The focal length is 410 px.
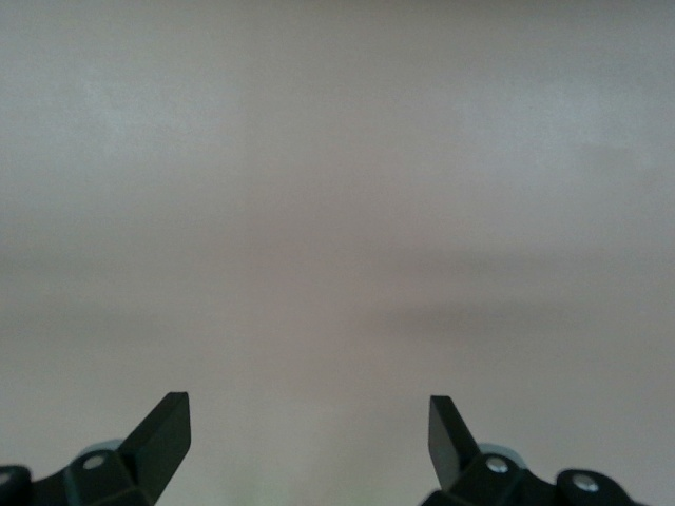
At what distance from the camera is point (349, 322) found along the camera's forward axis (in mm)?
595

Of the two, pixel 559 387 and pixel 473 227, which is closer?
pixel 473 227

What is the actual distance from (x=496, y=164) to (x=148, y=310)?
0.529 meters

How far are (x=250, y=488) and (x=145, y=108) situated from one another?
58.3 cm

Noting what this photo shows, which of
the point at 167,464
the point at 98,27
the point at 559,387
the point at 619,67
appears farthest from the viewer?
the point at 559,387

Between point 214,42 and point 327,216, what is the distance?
26.4cm

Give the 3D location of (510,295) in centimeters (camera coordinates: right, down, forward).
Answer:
(25.3, 6.1, 60.3)

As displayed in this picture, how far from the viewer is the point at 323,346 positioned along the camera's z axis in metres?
0.601

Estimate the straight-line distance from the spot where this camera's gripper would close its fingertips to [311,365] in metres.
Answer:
0.455

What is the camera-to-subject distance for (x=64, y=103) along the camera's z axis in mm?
515

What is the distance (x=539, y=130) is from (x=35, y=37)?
0.659 meters

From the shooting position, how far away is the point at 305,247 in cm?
57.0

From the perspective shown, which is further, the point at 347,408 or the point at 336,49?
the point at 347,408

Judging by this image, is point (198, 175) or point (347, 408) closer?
point (198, 175)

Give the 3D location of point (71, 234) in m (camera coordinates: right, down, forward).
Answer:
(-0.364, -0.027, 0.547)

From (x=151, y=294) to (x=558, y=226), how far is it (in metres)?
0.589

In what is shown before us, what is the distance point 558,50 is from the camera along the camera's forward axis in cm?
53.8

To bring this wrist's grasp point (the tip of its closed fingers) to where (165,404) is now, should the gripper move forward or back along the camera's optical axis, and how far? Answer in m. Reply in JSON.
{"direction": "back", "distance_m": 0.026}

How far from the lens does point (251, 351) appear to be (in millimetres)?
596

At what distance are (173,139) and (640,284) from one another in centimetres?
70.5

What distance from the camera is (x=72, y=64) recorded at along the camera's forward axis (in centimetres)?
50.7

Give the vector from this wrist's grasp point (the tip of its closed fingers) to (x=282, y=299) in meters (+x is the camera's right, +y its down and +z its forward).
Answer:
(-0.072, 0.005, 0.419)

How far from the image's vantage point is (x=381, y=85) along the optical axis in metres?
0.538

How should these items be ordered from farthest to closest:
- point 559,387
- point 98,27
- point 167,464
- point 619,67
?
point 559,387, point 619,67, point 98,27, point 167,464

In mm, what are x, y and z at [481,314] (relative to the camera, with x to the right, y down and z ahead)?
(210, 89, 606)

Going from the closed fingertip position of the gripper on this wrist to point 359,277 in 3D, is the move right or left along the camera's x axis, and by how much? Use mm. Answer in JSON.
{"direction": "right", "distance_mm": 38}

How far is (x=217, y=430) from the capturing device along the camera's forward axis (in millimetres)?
617
